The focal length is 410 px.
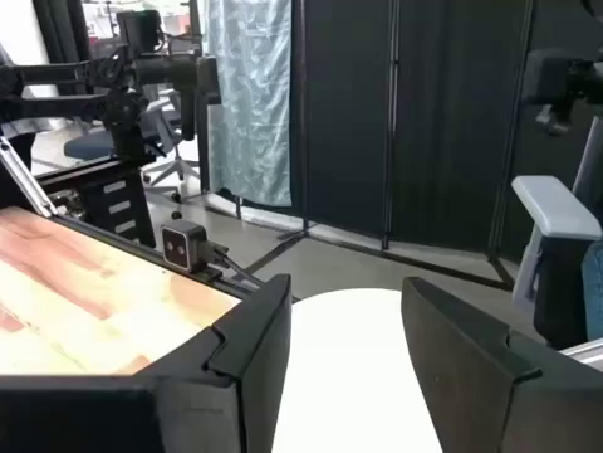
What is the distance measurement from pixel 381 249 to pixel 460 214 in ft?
1.49

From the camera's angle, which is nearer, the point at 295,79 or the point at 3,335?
the point at 3,335

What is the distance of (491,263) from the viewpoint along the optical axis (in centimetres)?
199.6

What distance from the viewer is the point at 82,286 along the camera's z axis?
45.1cm

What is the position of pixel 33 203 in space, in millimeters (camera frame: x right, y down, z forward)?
(-423, -36, 650)

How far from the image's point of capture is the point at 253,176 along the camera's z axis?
241.3cm

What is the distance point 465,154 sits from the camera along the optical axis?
1841mm

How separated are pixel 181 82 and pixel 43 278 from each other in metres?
0.51

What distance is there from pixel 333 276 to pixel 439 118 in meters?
0.89

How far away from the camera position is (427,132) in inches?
74.03

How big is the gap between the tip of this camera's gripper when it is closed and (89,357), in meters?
0.32

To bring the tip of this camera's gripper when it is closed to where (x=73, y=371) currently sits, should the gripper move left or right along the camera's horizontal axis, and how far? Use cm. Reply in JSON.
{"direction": "left", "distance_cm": 20.0}

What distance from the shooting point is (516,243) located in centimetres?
187.8

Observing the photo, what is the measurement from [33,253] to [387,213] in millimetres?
1782

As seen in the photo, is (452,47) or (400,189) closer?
(452,47)

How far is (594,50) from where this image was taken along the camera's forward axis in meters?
1.45

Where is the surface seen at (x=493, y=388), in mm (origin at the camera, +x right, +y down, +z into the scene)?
(31, 26, 63)

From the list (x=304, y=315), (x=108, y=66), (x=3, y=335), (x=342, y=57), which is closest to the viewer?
(x=304, y=315)

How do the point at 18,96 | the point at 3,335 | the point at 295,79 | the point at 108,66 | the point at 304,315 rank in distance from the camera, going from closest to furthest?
the point at 304,315
the point at 3,335
the point at 18,96
the point at 108,66
the point at 295,79

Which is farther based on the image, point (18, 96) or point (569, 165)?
point (569, 165)

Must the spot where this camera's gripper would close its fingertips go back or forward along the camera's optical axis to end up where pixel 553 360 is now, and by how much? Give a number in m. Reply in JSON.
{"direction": "back", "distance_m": 0.046}

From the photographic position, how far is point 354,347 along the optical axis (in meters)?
0.27

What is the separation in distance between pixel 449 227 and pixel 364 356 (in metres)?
1.88

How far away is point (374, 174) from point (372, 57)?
0.56 m

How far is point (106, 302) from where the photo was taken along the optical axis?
1.380ft

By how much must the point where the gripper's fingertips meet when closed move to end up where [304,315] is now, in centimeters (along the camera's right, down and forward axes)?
(-1.1, 4.3, 18.2)

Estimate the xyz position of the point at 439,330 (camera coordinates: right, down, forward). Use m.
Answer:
(0.028, 0.021, 0.082)
